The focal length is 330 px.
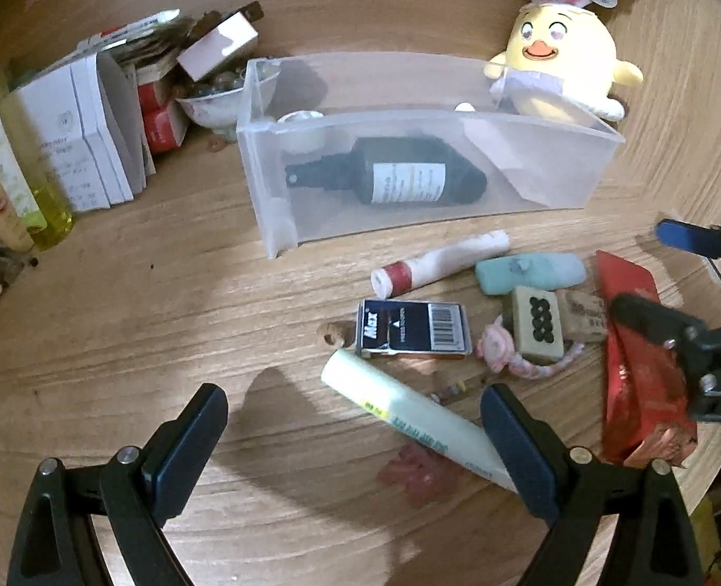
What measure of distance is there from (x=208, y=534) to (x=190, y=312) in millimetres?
108

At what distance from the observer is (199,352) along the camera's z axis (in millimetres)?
138

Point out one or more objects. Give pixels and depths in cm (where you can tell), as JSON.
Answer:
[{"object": "red cap", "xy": [396, 278], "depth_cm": 15.0}, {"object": "red packet", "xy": [636, 357]}, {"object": "yellow chick plush", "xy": [562, 66], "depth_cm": 23.4}, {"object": "clear plastic bin", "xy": [541, 129]}, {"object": "pale green tube", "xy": [419, 421], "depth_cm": 10.9}, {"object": "yellow-green bottle", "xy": [16, 150]}]

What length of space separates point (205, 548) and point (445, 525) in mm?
92

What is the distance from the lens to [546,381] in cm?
13.2

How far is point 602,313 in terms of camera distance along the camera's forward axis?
138 millimetres

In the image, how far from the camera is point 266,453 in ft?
0.368

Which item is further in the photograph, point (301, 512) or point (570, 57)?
point (570, 57)

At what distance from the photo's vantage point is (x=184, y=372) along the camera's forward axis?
13.1 centimetres

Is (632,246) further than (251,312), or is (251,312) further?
(632,246)

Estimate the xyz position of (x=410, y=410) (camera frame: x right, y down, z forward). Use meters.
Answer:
(0.018, 0.042, 0.111)

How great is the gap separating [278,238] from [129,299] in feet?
0.320

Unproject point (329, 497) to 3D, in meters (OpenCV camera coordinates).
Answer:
(-0.011, 0.075, 0.103)

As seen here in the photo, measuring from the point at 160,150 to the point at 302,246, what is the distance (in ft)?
0.634

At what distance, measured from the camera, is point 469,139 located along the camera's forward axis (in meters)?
0.146

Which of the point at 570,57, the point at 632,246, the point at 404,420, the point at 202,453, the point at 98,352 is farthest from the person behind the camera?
the point at 570,57

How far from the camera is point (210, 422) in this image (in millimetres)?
92

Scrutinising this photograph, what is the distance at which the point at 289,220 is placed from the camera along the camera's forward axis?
16.2 cm
